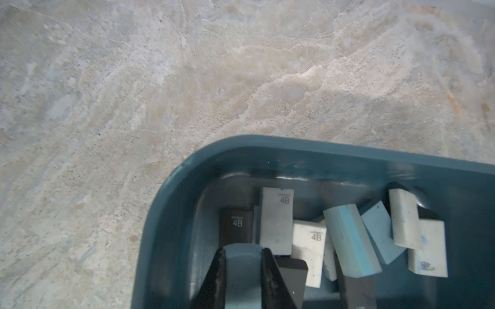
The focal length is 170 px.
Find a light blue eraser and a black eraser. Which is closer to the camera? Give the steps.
Light blue eraser: at (242, 269), depth ≈ 8.4 cm
Black eraser: at (237, 226), depth ≈ 12.7 cm
Comparison: 8.4 < 12.7
Closer to the camera: light blue eraser
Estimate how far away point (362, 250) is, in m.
0.12
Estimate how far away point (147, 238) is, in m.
0.07
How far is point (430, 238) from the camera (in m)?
0.15
